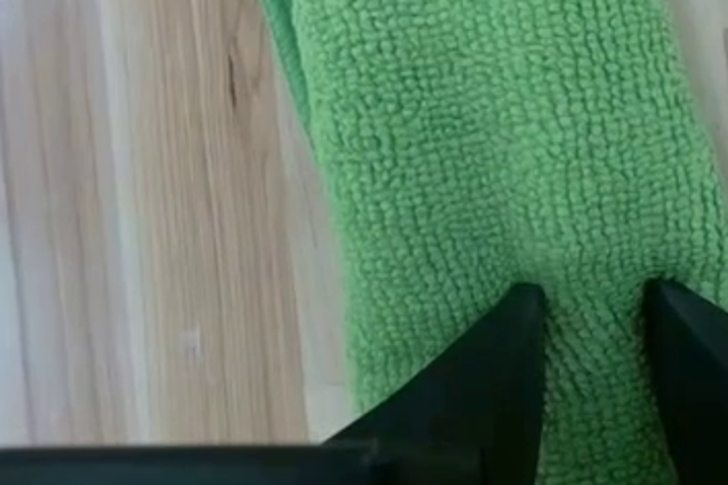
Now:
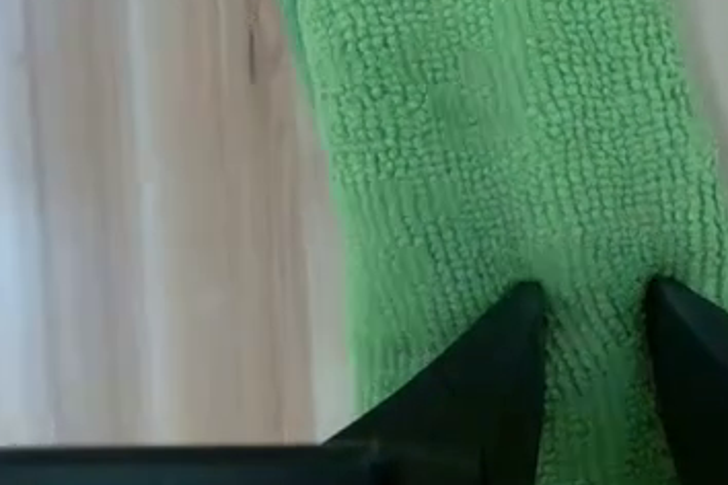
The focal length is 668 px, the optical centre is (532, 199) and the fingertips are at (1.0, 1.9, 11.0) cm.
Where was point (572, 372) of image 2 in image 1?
[573, 376]
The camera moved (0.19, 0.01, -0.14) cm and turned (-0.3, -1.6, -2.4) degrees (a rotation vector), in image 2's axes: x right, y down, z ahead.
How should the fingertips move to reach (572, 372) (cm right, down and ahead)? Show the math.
In image 1: (573, 376)
Lens distortion: small
Without the rotation = (573, 376) rotated by (0.3, 1.6, 2.4) degrees = (584, 375)
Disparity in x = 584 − 572 = 12 px
Pixels from centre = 584 − 532 = 52 px
Depth = (focal length × move right − pixels from centre × move ahead) ÷ disparity = (668 × 0.19 − 52 × (-0.14)) ÷ 12 = (126.92 − (-7.28)) ÷ 12 = 134.2 ÷ 12 = 11.2 cm
Right of the camera = (x − centre x) × depth ÷ focal length = (572 − 532) × 11.2 ÷ 668 = 0.7 cm
Down from the camera = (y − centre y) × depth ÷ focal length = (372 − 199) × 11.2 ÷ 668 = 2.9 cm
Offset = (right, down, depth) − fingertips = (0.7, 2.9, 11.2) − (1.0, 1.9, 11.0) = (-0.3, 1.0, 0.2) cm
Between the fingers? maybe
